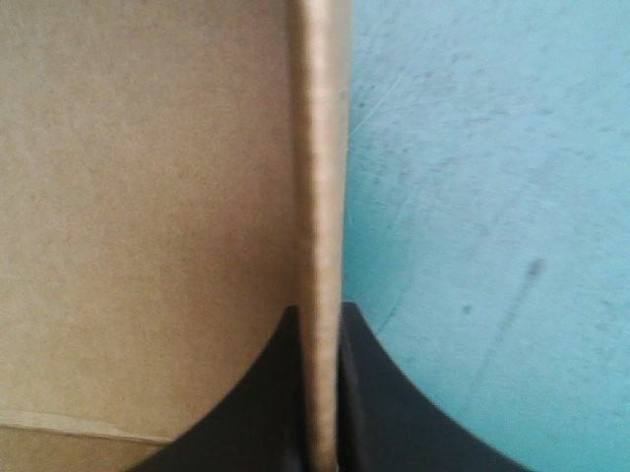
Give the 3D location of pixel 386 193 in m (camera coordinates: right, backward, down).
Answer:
(0.036, -0.243, -0.010)

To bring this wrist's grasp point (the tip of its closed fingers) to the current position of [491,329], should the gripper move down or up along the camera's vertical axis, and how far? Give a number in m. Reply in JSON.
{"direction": "down", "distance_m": 0.027}

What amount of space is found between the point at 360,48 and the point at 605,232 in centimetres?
14.9

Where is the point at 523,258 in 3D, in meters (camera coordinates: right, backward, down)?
(0.104, -0.243, 0.022)

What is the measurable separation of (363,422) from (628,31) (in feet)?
0.784

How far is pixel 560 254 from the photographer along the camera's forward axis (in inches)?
9.52

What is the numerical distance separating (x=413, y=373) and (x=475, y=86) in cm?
14.7

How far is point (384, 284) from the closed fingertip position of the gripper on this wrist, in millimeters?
130

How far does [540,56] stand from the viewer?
0.760ft

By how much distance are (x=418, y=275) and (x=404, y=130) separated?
0.073 metres

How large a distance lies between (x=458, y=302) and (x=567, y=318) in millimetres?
54

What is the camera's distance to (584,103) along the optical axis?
9.18 inches

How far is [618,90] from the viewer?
0.232m

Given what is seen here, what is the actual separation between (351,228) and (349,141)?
0.144 ft

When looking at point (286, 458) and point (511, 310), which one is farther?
point (511, 310)

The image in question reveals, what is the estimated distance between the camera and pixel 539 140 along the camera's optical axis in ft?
0.775

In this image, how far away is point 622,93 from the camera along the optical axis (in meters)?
0.232

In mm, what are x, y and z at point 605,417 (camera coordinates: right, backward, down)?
(148, -249, 104)

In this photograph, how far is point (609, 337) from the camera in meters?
0.245

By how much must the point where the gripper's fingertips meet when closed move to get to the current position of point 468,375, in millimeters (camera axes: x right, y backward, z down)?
(77, -128, 51)

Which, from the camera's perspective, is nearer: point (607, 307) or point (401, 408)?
point (401, 408)

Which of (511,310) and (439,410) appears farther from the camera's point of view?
(511,310)

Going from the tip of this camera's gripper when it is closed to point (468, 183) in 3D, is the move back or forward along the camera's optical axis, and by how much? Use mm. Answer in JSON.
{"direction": "forward", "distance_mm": 118}

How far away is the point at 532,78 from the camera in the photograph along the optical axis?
0.764 ft

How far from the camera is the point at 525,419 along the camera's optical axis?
0.251 meters
